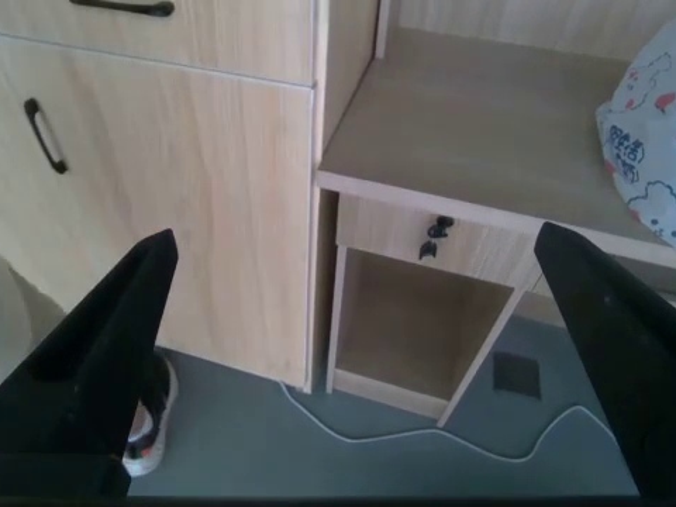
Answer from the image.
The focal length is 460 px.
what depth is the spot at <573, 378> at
The spot at <573, 378> is at a depth of 115.3 cm.

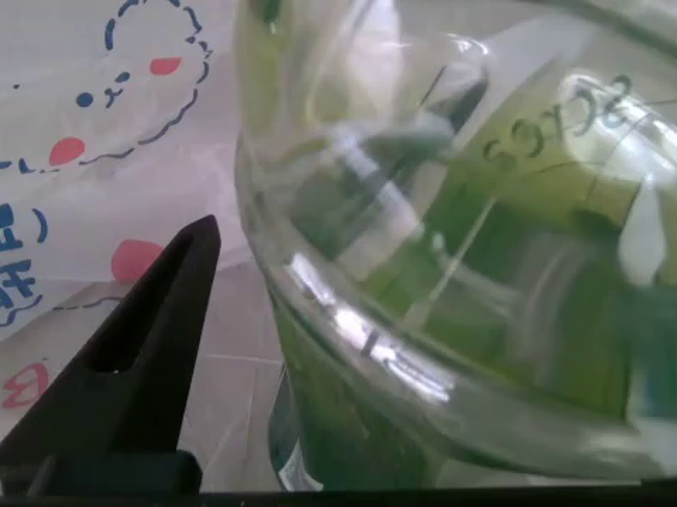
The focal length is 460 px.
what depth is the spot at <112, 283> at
The spot at <112, 283> is at a depth of 18.6 cm.

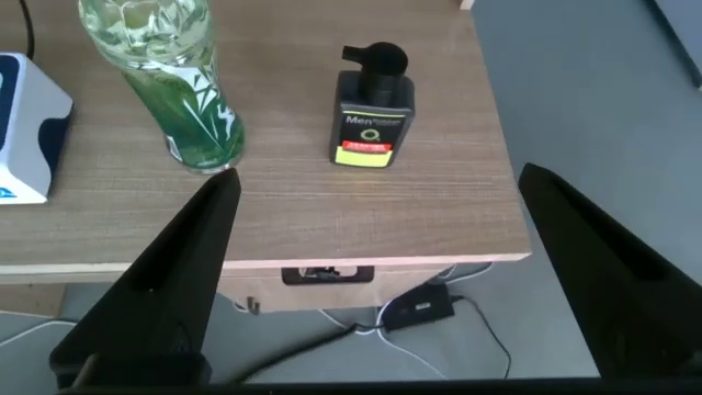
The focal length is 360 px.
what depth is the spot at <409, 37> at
The spot at <409, 37> is at a depth of 45.3 cm.

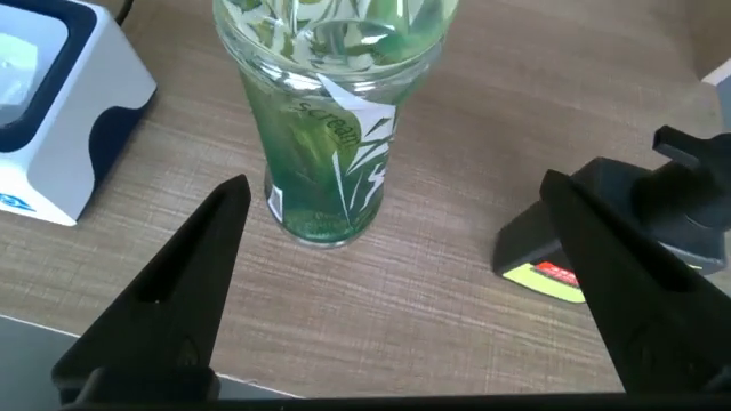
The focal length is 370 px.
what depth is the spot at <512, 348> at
The spot at <512, 348> is at a depth of 22.7 cm.

